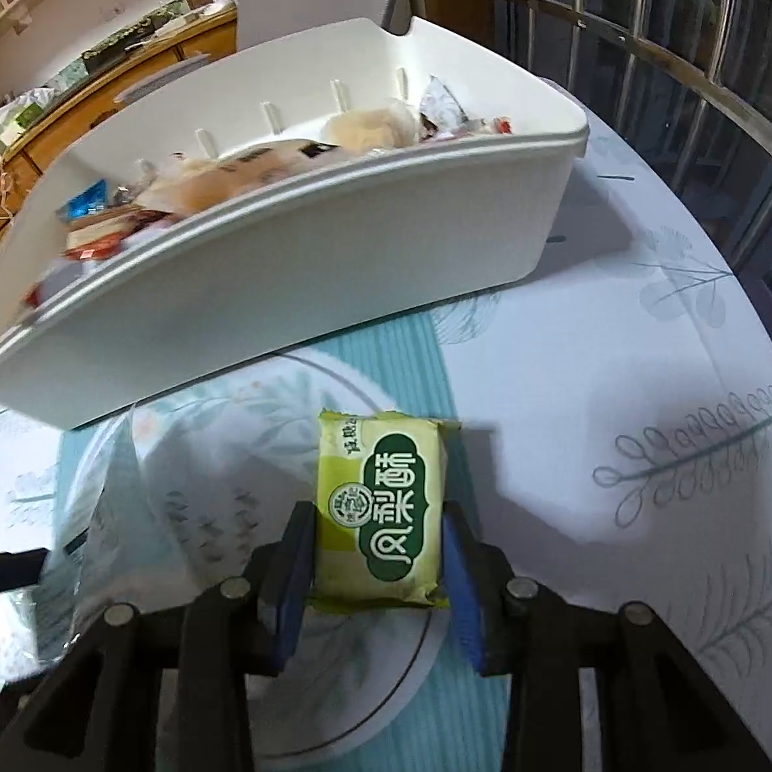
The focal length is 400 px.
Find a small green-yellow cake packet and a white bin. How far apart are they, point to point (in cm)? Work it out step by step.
Small green-yellow cake packet: at (382, 500), depth ~ 11.4 cm
White bin: at (309, 253), depth ~ 12.7 cm
Gap in the image plane ~ 8.3 cm
Depth gap = 12.7 - 11.4 = 1.3 cm
Total distance = sqrt(gap in the image plane**2 + depth gap**2) = sqrt(8.3**2 + 1.3**2) = 8.4 cm
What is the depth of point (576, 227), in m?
0.188
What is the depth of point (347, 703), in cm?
12.1
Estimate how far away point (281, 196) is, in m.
0.101
